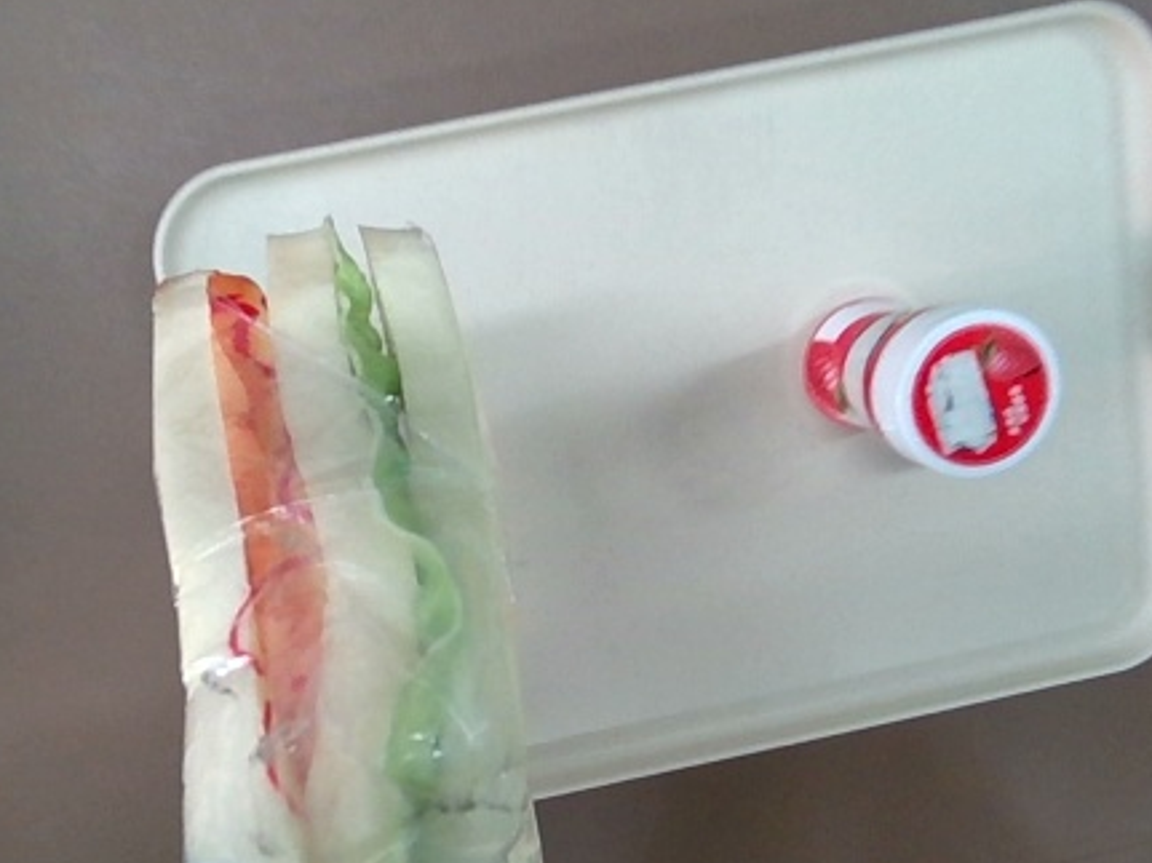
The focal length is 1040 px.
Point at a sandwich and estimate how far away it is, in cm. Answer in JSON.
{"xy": [335, 650], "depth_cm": 11.7}
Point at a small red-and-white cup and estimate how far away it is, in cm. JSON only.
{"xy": [936, 391], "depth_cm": 32.1}
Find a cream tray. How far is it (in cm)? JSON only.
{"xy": [709, 276], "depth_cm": 39.0}
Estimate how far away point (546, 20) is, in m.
0.371
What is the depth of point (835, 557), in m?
0.416
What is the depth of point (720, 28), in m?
0.375
